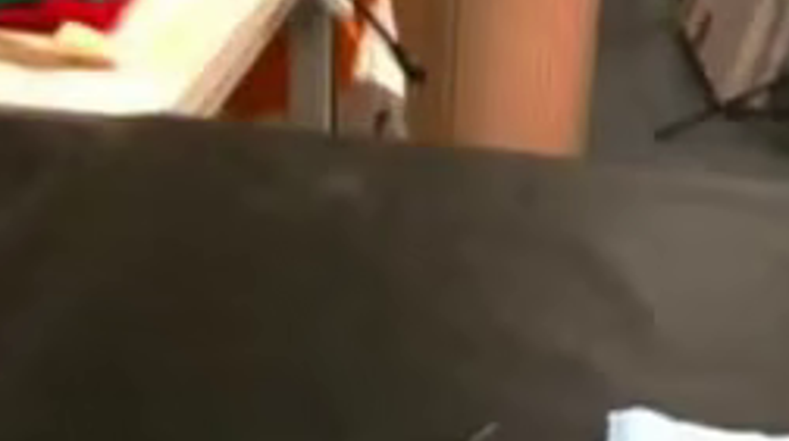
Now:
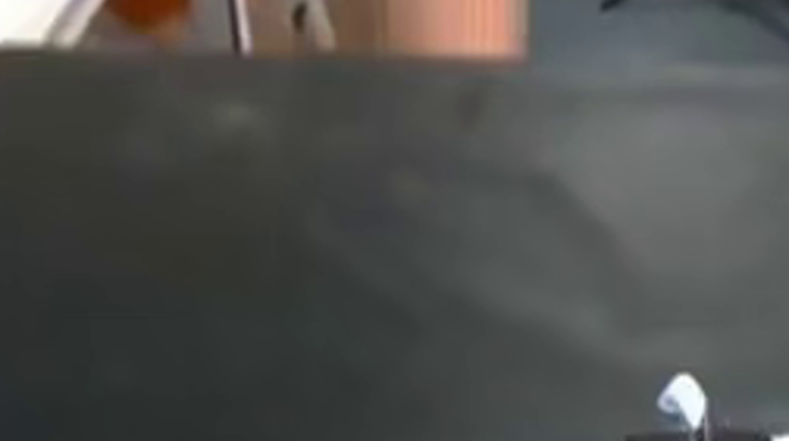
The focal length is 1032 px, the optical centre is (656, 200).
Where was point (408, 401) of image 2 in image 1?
[470, 402]
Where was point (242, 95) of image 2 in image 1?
[346, 168]
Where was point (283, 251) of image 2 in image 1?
[381, 287]
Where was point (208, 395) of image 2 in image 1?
[320, 382]
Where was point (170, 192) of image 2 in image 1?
[296, 236]
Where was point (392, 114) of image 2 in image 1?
[472, 193]
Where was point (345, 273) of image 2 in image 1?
[428, 307]
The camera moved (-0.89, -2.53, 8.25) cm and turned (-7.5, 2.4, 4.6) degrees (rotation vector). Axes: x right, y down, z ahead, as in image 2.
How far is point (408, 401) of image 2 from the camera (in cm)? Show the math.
In image 1: (470, 402)
Lens distortion: small
Without the rotation = (470, 402) rotated by (7.5, -2.4, -4.6) degrees = (440, 281)
Disparity in y = 281 - 401 = -120 px
Pixels from centre = 281 - 200 = 81 px
Depth = (focal length * move down - pixels from centre * move ahead) / disparity = (1032 * (-2.53) - 81 * 8.25) / (-120) = (-2610.96 - 668.25) / (-120) = -3279.21 / (-120) = 27.3 cm
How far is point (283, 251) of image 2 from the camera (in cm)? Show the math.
In image 1: (381, 287)
Lens distortion: small
Without the rotation = (381, 287) rotated by (7.5, -2.4, -4.6) degrees = (338, 176)
Disparity in y = 176 - 251 = -75 px
Pixels from centre = 176 - 200 = -24 px
Depth = (focal length * move down - pixels from centre * move ahead) / disparity = (1032 * (-2.53) - (-24) * 8.25) / (-75) = (-2610.96 - (-198)) / (-75) = -2412.96 / (-75) = 32.2 cm
